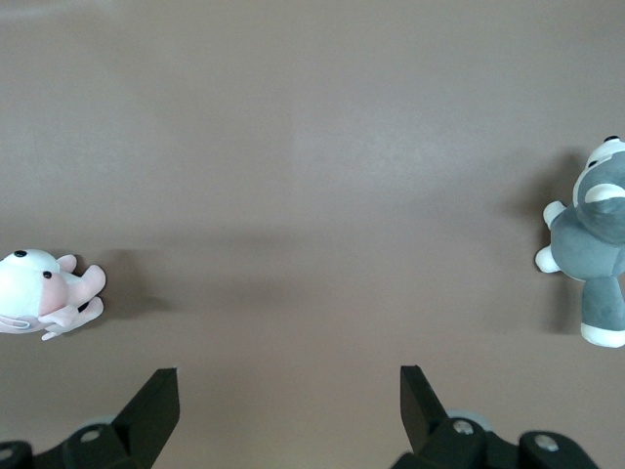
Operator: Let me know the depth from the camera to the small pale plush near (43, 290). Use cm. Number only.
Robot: 50.5
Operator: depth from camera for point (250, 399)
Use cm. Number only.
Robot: 65.4
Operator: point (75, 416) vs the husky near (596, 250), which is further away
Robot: point (75, 416)
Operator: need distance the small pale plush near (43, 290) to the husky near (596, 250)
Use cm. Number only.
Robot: 74.7
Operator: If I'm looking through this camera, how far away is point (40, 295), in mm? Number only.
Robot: 501
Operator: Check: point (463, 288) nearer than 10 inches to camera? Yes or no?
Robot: No.
